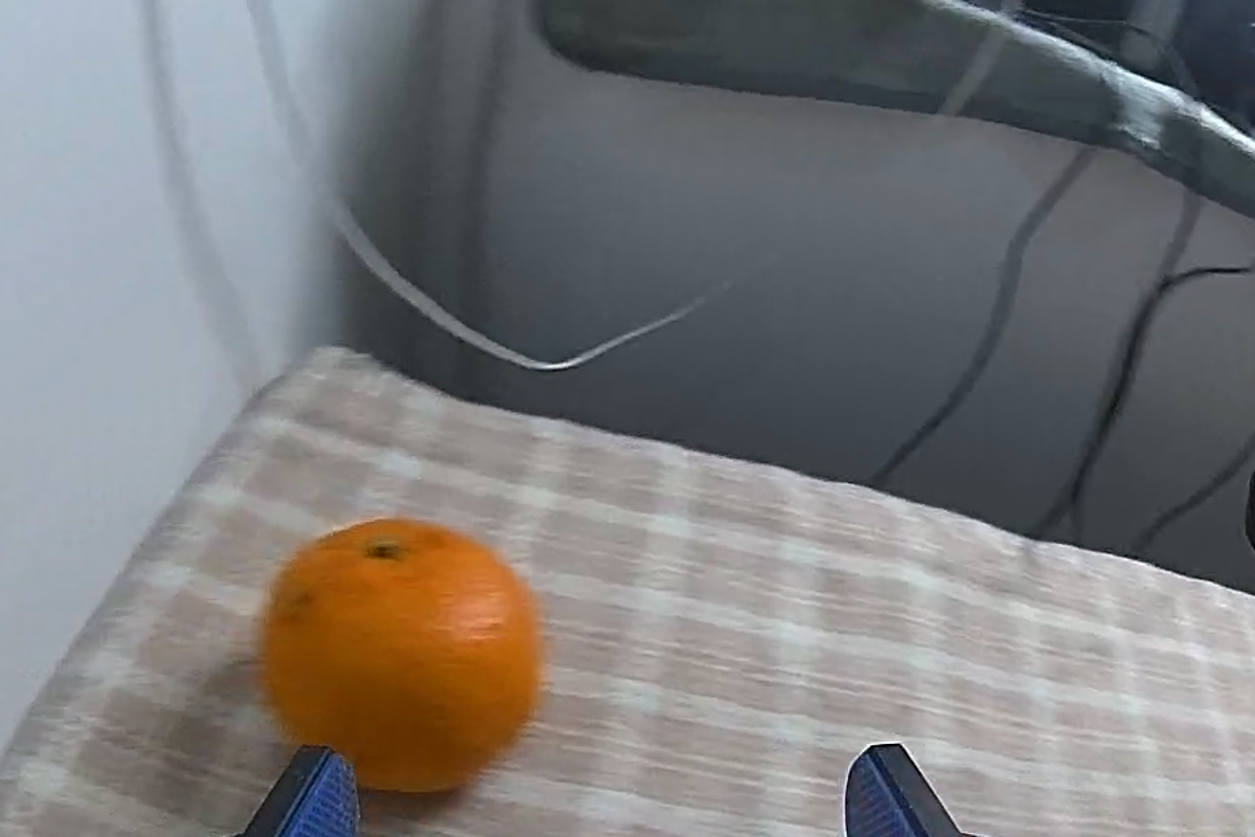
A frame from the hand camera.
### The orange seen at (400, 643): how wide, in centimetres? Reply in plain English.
The physical width of the orange seen at (400, 643) comes out to 7cm.

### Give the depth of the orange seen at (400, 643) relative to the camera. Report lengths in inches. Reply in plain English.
The orange seen at (400, 643) appears at a camera distance of 7in.

